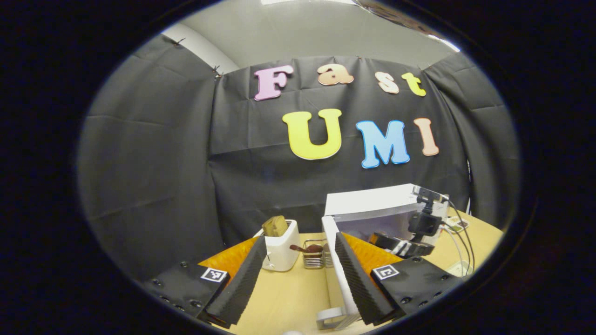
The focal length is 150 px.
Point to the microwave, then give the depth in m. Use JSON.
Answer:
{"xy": [372, 202], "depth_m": 0.445}

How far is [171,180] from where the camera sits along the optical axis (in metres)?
0.53

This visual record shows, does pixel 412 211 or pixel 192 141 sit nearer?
pixel 412 211

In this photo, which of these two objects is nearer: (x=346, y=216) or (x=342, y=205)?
(x=346, y=216)

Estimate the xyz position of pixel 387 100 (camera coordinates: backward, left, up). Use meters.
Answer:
(-0.781, -0.617, 0.543)

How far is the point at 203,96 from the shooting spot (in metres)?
0.75

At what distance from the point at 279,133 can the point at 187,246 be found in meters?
0.88

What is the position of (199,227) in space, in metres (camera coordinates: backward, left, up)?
(-0.616, 0.527, -0.350)

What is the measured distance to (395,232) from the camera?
1.185 ft

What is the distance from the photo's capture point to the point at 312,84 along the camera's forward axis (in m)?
0.85

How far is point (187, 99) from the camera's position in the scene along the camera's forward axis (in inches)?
24.71

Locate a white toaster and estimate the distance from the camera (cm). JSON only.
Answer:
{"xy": [281, 251], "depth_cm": 42.0}

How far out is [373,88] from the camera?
0.79 m

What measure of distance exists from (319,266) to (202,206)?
673mm

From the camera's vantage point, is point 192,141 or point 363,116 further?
point 363,116

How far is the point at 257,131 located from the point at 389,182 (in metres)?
0.85

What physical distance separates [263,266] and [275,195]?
44.6 cm

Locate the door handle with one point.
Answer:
(331, 315)

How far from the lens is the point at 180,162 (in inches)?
23.42

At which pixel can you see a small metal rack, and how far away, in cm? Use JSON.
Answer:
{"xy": [313, 256], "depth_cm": 44.7}

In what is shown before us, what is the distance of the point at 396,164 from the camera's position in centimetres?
75.8
